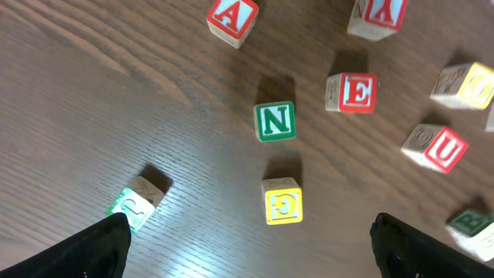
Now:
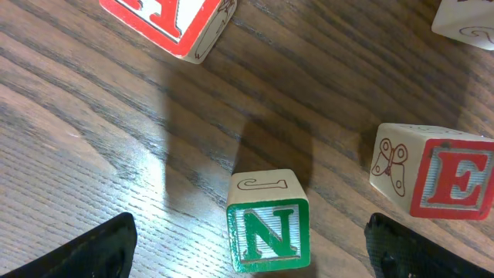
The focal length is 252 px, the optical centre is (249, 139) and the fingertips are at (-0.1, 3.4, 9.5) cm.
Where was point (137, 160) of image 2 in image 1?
[205, 99]
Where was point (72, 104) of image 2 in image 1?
[174, 70]
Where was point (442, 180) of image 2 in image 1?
[351, 91]
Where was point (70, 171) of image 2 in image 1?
[169, 106]
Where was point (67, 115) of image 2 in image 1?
[171, 76]
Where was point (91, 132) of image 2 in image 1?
[182, 84]
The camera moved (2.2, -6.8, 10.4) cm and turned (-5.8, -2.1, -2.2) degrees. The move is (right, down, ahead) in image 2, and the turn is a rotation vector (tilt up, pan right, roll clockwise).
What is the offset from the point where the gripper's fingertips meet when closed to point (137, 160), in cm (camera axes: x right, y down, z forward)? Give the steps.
Same point in image 1: (205, 99)
Lens distortion: small
With the camera's turn undone = (205, 99) rotated by (5.8, 2.1, 2.2) degrees = (216, 71)
Shift in y = 71 − 160 = -89 px
Pixels from centre = 71 − 139 = -68 px
Depth = (focal length × move down − pixels from centre × move ahead) ÷ shift = (252 × (-6.8) − (-68) × 10.4) ÷ (-89) = (-1713.6 − (-707.2)) ÷ (-89) = -1006.4 ÷ (-89) = 11.3 cm
Right of the camera = (x − centre x) × depth ÷ focal length = (137 − 249) × 11.3 ÷ 252 = -5.0 cm
Down from the camera = (y − centre y) × depth ÷ focal length = (160 − 139) × 11.3 ÷ 252 = 0.9 cm
From the fingertips = (right, down, depth) − fingertips = (-5.0, 0.9, 11.3) − (-0.1, 3.4, 9.5) = (-4.9, -2.5, 1.8) cm
Is that point where the fingertips would close? no
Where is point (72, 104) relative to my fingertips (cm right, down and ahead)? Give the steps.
Same point in image 1: (174, 70)
Lens distortion: small
With the camera's turn undone = (174, 70) rotated by (5.8, 2.1, 2.2) degrees = (185, 40)
Shift in x = 185 − 72 = 113 px
Pixels from centre = 185 − 249 = -64 px
Depth = (focal length × move right − pixels from centre × move ahead) ÷ shift = (252 × 2.2 − (-64) × 10.4) ÷ 113 = (554.4 − (-665.6)) ÷ 113 = 1220 ÷ 113 = 10.8 cm
Right of the camera = (x − centre x) × depth ÷ focal length = (72 − 249) × 10.8 ÷ 252 = -7.6 cm
Down from the camera = (y − centre y) × depth ÷ focal length = (104 − 139) × 10.8 ÷ 252 = -1.5 cm
From the fingertips = (right, down, depth) − fingertips = (-7.6, -1.5, 10.8) − (-0.1, 3.4, 9.5) = (-7.5, -4.9, 1.3) cm
Is that point where the fingertips would close? no
